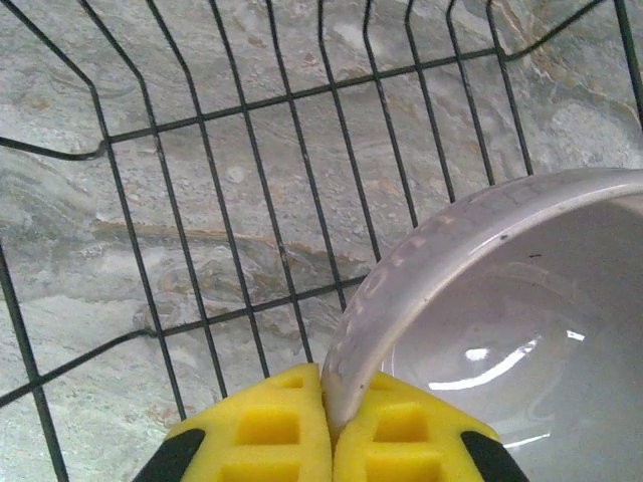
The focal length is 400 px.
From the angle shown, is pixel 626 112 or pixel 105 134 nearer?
pixel 105 134

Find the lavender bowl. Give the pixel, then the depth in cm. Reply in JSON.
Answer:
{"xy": [502, 331], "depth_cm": 12.4}

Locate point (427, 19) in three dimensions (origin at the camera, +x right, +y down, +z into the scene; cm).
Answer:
(6.4, -14.1, 24.8)

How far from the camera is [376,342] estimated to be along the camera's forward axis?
0.063 metres

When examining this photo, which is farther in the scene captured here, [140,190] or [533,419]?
[140,190]

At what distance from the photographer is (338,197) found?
0.804 feet

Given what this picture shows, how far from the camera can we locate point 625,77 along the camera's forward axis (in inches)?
10.20

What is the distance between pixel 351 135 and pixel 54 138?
17.7cm

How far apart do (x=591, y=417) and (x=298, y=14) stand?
9.83 inches

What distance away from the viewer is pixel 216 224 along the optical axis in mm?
240

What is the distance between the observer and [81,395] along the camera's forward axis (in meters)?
0.235

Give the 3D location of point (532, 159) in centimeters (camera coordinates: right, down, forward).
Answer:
(13.5, -5.4, 25.5)

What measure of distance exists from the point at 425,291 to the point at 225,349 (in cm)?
20.5

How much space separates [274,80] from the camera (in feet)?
0.791

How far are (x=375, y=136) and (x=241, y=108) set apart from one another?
84mm

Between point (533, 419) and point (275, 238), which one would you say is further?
point (275, 238)

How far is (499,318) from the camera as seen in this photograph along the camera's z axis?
0.123 m

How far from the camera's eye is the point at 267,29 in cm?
24.0
